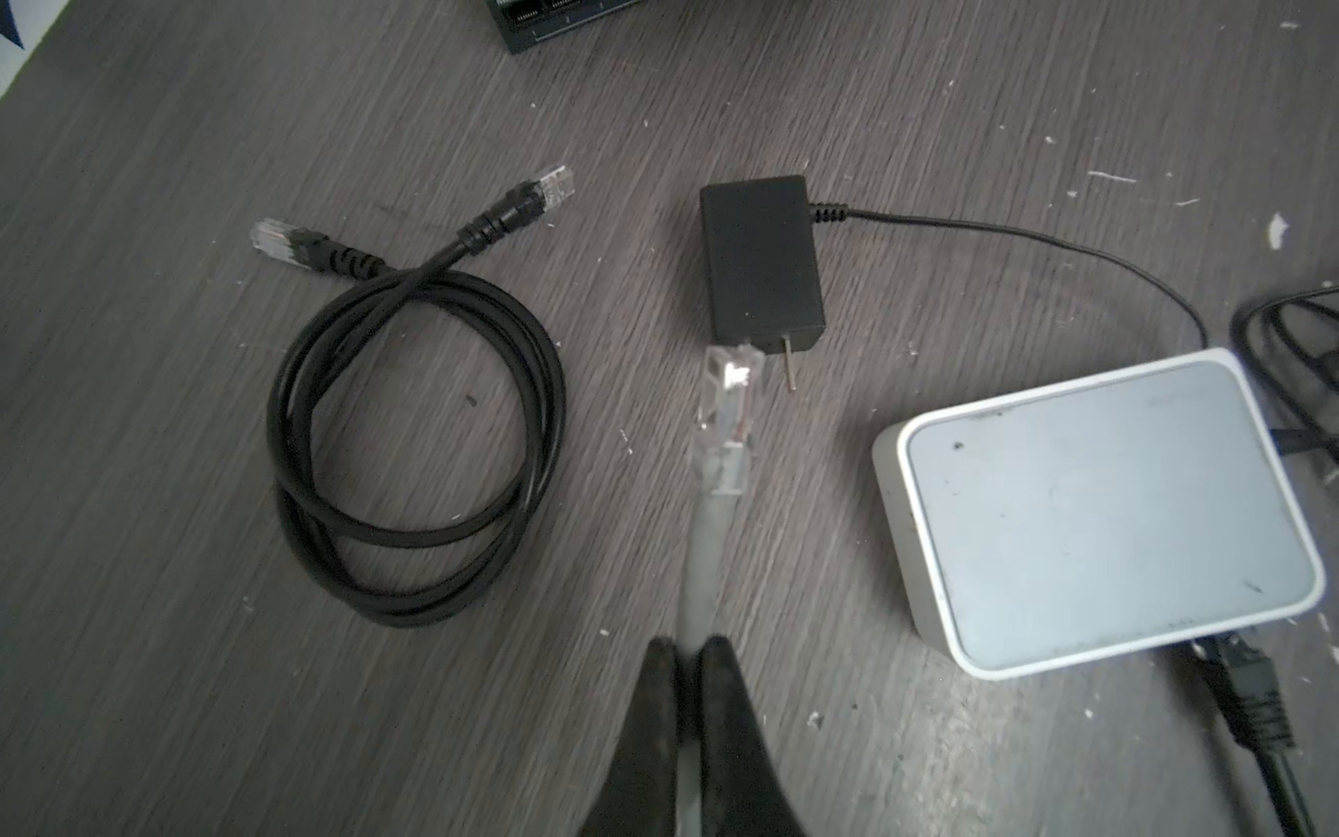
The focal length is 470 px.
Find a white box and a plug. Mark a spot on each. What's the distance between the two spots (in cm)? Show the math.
White box: at (1099, 527), depth ~ 13.2 cm
Plug: at (764, 286), depth ~ 14.6 cm
Gap across the image ~ 11.4 cm
Depth gap = 14.6 - 13.2 = 1.4 cm
Distance = sqrt(gap across the image**2 + depth gap**2) = sqrt(11.4**2 + 1.4**2) = 11.5 cm
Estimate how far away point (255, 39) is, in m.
0.204
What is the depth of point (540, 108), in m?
0.190
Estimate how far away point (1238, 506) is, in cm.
13.1
